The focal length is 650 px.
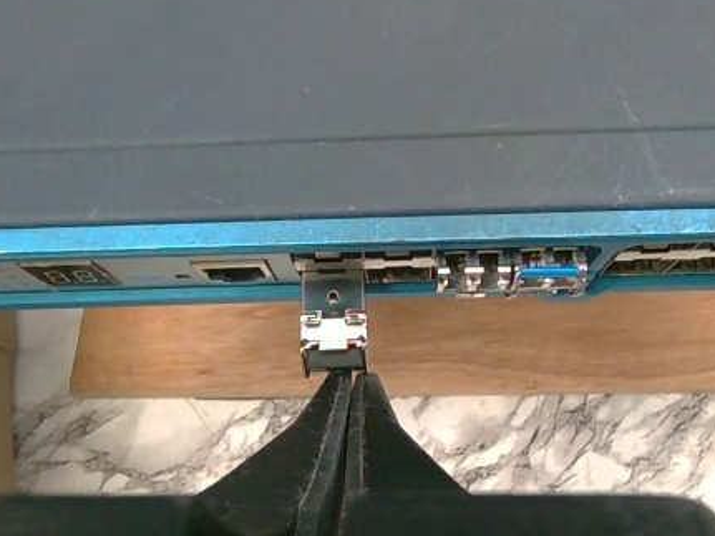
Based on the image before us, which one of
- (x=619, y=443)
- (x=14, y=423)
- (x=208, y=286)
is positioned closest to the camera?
(x=208, y=286)

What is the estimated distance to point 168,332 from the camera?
43.1cm

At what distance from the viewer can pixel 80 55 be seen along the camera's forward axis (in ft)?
0.435

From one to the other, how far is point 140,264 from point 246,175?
0.113ft

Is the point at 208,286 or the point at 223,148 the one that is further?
the point at 208,286

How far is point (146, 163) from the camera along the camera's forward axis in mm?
123

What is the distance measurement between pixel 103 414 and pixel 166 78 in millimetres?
351

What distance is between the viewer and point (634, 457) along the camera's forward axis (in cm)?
38.1

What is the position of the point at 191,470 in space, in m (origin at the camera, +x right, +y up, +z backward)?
(-0.105, -0.128, -0.407)

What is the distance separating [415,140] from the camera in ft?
0.399

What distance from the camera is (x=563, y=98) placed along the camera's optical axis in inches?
4.82

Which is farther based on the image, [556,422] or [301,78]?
[556,422]

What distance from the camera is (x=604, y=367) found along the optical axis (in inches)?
15.40

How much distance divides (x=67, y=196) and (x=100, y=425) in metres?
0.344

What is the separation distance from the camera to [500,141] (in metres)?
0.120

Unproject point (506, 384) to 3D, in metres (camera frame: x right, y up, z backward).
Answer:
(0.092, -0.072, -0.393)

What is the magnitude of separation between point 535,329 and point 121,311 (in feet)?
0.894

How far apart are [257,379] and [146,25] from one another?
304mm

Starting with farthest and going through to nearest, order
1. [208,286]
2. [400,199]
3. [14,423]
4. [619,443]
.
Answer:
1. [14,423]
2. [619,443]
3. [208,286]
4. [400,199]

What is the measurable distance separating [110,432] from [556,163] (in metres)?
0.384

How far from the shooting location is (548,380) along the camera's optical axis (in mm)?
392

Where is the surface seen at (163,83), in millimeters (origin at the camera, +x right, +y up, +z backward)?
(-37, 35, -129)

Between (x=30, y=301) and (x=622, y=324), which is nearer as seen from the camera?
(x=30, y=301)
